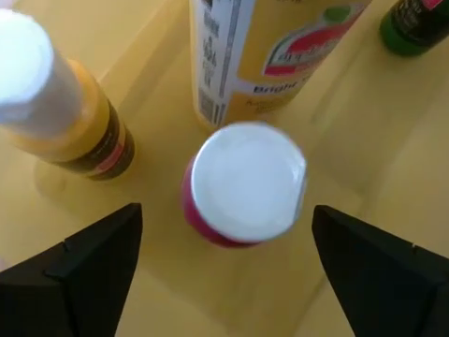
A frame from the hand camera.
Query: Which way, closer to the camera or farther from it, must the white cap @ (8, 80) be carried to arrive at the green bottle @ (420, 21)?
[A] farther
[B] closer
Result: [A] farther
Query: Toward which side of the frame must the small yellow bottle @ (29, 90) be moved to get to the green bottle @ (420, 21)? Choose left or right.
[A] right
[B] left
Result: [A] right
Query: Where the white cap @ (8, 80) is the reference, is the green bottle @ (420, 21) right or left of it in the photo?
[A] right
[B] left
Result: [A] right
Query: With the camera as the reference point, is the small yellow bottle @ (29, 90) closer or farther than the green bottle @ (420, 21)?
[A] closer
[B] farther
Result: [A] closer
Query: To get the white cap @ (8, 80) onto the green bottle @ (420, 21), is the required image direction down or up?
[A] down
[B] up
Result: [B] up
